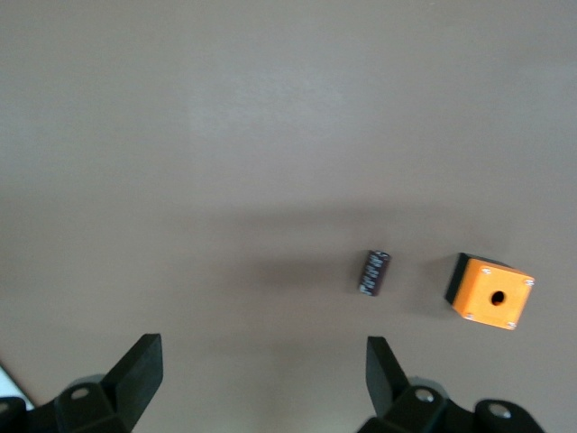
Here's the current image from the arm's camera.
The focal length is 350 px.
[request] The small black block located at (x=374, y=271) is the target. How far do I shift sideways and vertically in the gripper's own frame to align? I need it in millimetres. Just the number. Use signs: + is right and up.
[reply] (131, -53)
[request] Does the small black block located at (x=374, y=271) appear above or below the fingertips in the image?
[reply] above
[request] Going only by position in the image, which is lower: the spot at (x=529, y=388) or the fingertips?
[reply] the spot at (x=529, y=388)
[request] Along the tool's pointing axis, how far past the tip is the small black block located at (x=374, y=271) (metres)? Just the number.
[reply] 0.320
